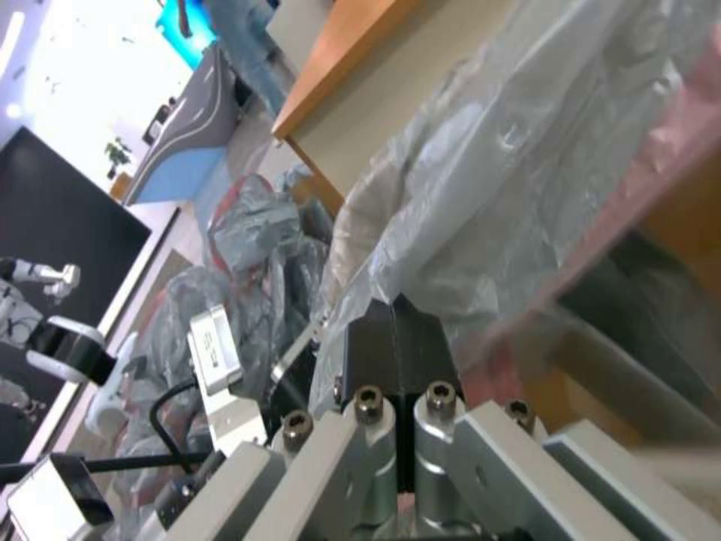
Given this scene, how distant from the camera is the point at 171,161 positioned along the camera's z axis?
16.789 ft

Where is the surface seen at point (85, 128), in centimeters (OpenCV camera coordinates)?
(-351.9, -136.9, 463.0)

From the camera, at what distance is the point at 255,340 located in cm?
92.5

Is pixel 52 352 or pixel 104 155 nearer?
pixel 52 352

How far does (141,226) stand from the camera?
16.870 ft

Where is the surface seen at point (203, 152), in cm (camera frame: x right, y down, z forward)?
(-228.1, -130.3, 529.9)

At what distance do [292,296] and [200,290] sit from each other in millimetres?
251

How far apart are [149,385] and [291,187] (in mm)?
580

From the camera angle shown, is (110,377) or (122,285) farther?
(122,285)

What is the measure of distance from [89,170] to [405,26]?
5.711 m

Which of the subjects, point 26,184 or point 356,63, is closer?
point 356,63

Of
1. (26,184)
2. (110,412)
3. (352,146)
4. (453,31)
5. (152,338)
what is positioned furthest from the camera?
(26,184)

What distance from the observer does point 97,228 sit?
4.810 meters

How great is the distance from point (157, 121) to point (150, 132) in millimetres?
161

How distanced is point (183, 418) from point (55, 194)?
5.044 meters

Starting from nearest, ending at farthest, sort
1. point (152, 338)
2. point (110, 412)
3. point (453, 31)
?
1. point (453, 31)
2. point (152, 338)
3. point (110, 412)

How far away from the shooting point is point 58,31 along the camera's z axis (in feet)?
14.097

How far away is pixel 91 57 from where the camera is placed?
4.524 meters

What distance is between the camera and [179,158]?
5150mm

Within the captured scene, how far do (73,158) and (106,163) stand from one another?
1.141ft

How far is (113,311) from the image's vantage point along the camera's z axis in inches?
190.25

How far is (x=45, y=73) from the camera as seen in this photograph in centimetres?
428.3

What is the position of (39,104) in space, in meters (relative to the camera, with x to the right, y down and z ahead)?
(-3.812, -1.485, 4.303)
